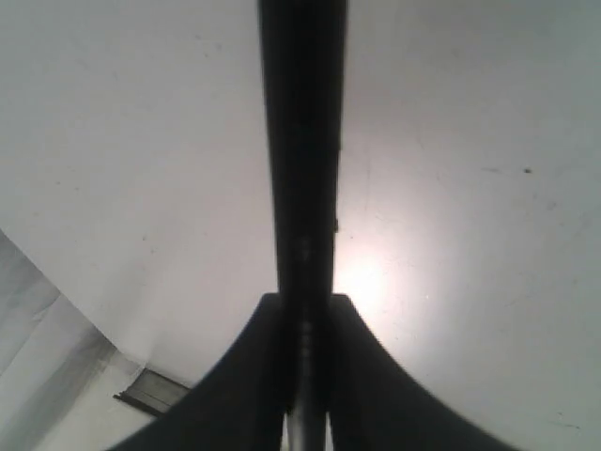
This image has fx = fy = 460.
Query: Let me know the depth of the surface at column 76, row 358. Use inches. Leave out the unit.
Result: 31.6
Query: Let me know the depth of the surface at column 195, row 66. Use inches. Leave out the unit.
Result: 5.8
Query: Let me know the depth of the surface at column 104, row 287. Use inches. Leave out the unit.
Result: 17.5
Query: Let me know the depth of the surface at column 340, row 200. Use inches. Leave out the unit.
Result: 6.6
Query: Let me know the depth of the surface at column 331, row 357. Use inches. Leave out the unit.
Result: 3.2
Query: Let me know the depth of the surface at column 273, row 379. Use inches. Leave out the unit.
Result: 3.0
